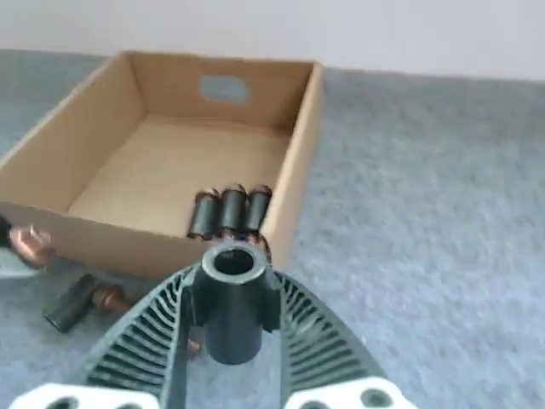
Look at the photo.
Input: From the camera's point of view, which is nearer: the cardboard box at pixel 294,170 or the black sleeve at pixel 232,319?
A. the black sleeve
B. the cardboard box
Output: A
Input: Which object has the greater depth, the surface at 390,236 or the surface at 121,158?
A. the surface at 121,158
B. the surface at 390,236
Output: A
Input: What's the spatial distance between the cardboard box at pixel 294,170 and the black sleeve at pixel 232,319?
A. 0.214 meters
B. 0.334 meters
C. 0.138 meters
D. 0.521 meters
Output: C
